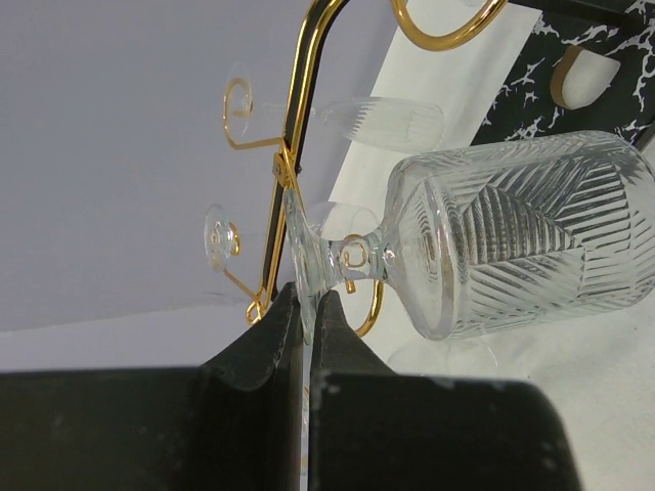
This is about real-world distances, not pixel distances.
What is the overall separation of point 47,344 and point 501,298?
2.356 feet

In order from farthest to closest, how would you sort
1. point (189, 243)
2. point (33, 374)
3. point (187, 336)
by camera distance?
point (187, 336) > point (189, 243) > point (33, 374)

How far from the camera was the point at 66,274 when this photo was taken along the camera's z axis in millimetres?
600

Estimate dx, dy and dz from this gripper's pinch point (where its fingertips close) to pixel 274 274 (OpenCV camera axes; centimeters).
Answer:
(-3.5, 0.2, 17.0)

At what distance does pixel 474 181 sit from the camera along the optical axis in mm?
122

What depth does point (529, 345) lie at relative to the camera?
40.0cm

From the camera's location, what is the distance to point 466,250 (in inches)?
4.59

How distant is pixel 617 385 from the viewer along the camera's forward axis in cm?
33.4

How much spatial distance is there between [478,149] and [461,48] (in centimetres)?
39.2

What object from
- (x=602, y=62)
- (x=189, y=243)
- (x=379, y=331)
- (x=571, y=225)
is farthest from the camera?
(x=189, y=243)

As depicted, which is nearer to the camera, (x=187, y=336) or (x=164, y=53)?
(x=164, y=53)

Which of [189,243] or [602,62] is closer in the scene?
[602,62]

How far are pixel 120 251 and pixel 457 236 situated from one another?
2.016ft

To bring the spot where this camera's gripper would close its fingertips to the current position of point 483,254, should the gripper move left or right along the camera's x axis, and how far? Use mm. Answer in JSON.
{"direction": "right", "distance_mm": 51}

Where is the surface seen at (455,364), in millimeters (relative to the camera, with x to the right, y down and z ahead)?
(157, 138, 481)

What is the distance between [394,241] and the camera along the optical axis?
13.4 cm

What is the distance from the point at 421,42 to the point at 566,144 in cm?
5.8

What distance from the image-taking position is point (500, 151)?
131 millimetres

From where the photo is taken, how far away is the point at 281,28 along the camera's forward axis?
507 millimetres

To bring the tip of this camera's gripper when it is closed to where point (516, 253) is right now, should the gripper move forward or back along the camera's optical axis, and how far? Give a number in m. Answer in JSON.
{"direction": "back", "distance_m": 0.031}

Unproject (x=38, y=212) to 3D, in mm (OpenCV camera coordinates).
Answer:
(-376, -50, 521)

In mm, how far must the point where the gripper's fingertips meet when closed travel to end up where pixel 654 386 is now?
322

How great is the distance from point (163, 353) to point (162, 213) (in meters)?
0.25

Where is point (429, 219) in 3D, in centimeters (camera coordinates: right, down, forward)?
(3.1, -0.9, 12.1)

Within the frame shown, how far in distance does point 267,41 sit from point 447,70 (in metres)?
0.23

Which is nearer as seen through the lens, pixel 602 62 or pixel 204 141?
pixel 602 62

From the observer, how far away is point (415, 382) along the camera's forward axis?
0.03 m
